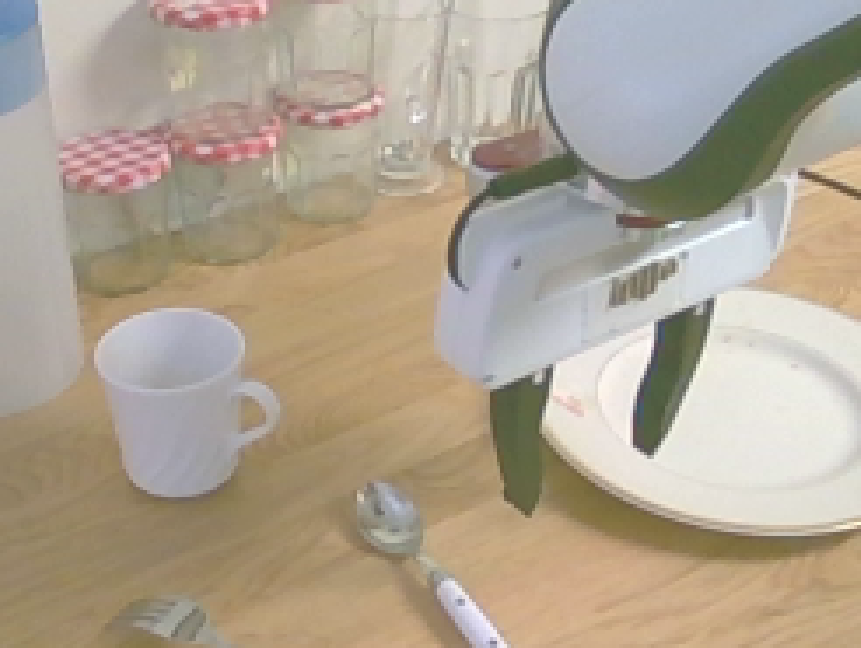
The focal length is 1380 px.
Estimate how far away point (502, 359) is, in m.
0.609
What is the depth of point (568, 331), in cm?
62.6
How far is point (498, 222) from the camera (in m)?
0.583
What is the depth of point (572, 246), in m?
0.598
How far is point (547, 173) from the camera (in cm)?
58.6
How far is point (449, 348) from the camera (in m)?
0.610
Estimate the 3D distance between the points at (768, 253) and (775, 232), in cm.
1.2
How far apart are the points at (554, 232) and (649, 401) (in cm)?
16.9
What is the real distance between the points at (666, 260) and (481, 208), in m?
0.113
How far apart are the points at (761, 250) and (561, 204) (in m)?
0.139
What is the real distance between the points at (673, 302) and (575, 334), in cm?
6.2
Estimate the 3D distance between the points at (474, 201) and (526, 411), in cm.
12.0
